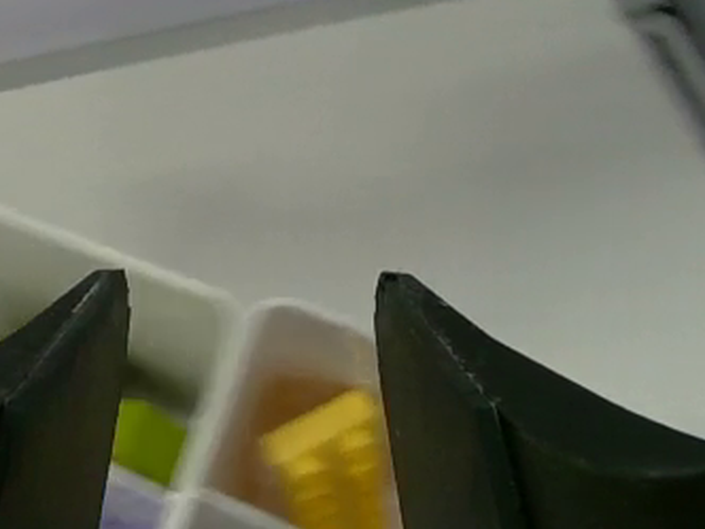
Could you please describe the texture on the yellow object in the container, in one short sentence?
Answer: It has rounded bumps on it.
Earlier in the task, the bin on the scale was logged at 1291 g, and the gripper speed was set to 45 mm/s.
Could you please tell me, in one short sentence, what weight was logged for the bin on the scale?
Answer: The bin was logged at 1291 g.
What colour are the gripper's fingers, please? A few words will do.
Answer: Black or very dark grey.
Work out how far the tray seen at column 3, row 228 is from the yellow brick seen at column 330, row 464. Answer in a sentence.
Answer: That's roughly 110 mm.
the depth at the yellow brick seen at column 330, row 464? Answer in a sentence.
Answer: That's 236 mm.
Depth check: which is nearer the camera, the tray seen at column 3, row 228 or the lime green brick seen at column 145, row 438? Answer in a sentence.
Answer: That's the tray.
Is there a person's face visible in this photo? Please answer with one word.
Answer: No
